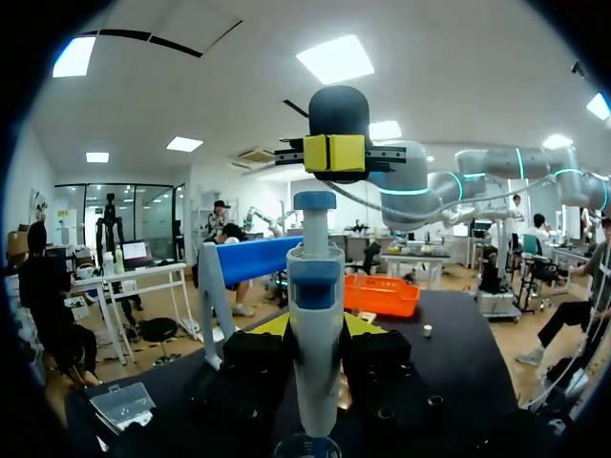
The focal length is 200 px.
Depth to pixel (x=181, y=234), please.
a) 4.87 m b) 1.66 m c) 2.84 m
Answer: a
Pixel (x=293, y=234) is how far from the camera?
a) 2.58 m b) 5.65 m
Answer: a
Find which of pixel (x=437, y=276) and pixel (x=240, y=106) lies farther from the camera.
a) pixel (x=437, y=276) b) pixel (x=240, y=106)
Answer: b
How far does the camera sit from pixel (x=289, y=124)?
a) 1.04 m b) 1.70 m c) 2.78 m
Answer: c
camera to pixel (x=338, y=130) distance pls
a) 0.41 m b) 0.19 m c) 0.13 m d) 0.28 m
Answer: b
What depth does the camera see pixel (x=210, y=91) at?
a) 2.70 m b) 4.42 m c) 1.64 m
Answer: c
